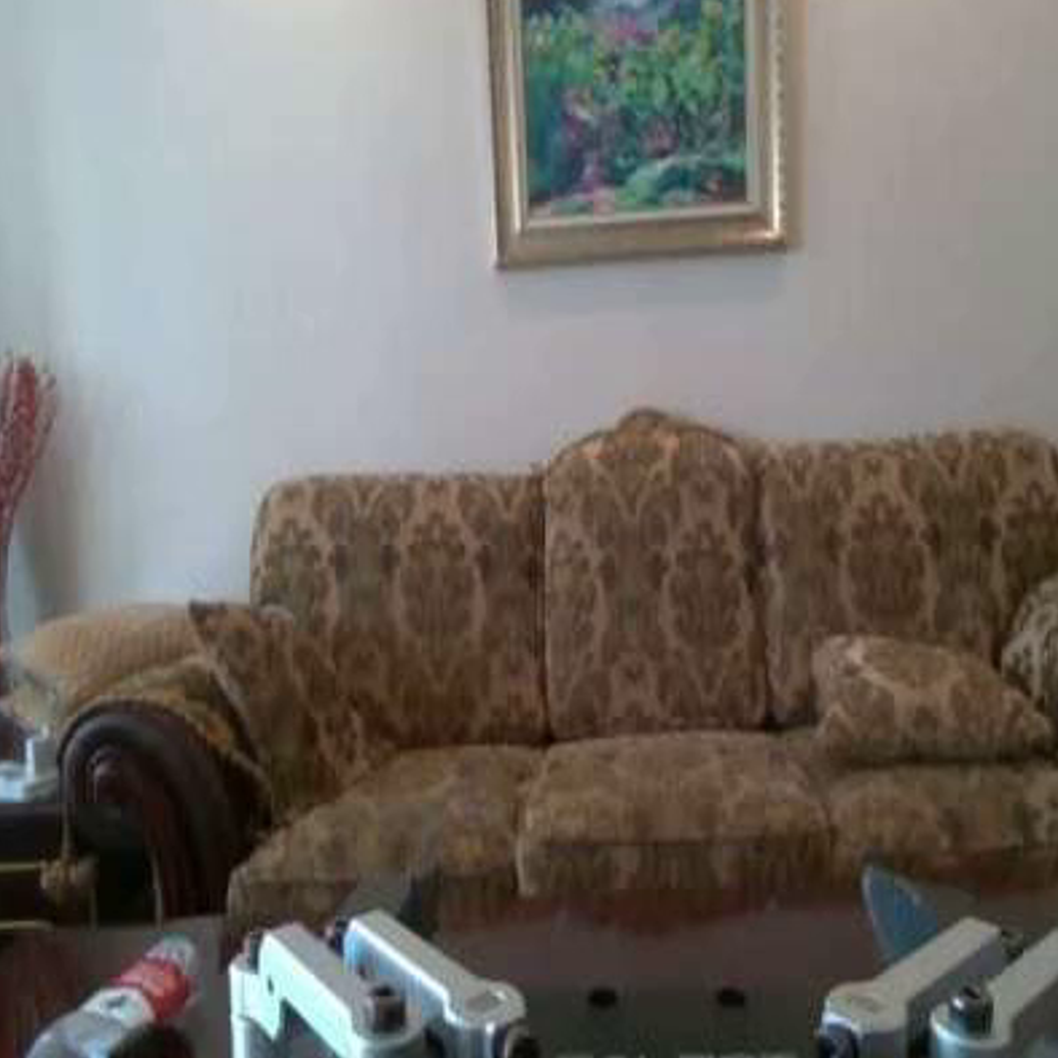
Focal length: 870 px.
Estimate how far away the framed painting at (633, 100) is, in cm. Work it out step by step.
Physical size ≈ 78.3 cm
Opposite edges: (492, 106), (785, 95)
Size in pixels = √((785 − 492)² + (106 − 95)²) = 293 px
Depth = focal length × physical size / size in pixels = 870 × 78.3 / 293 = 232.5 cm
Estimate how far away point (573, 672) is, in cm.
210.5
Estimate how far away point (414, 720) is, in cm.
209.4
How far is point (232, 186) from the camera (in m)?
2.390
